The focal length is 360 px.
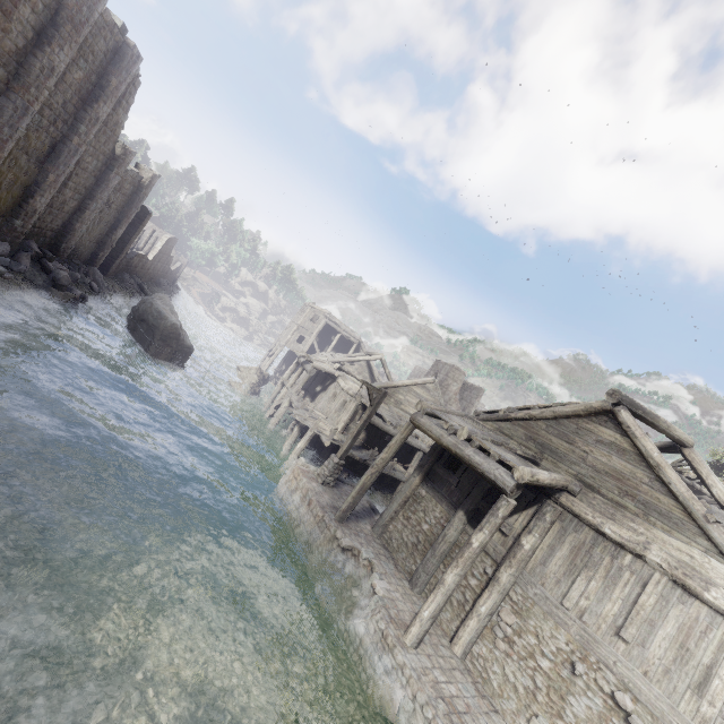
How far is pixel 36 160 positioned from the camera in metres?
18.1

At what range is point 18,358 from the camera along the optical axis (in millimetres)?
12891

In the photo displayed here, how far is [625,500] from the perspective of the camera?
9406mm

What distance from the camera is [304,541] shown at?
1292cm

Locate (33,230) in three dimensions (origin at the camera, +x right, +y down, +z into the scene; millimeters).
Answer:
(-18993, -7617, 20922)

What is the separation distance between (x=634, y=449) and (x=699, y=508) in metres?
1.77

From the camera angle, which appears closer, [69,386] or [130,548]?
[130,548]

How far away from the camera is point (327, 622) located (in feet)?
32.9

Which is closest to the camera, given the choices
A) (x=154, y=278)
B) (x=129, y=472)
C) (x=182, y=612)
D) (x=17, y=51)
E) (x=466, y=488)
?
(x=182, y=612)

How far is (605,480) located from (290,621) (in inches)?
361

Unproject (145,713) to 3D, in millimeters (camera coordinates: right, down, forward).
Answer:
(-3418, 5541, 5711)

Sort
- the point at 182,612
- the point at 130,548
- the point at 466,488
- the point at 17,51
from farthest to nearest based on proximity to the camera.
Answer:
1. the point at 17,51
2. the point at 466,488
3. the point at 130,548
4. the point at 182,612

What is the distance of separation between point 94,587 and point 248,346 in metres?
53.2

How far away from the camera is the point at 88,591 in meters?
6.94

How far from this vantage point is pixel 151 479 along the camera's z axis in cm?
1144

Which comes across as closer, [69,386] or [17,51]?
[69,386]

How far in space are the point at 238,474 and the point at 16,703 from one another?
10.4 m

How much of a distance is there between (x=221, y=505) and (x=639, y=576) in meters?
12.0

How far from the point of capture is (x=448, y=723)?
7.66 m

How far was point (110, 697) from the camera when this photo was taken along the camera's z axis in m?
5.62

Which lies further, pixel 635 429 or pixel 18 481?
pixel 635 429

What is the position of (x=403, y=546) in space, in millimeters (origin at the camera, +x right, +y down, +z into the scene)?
(1518, 6798, 13305)

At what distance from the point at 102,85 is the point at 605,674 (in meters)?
30.3
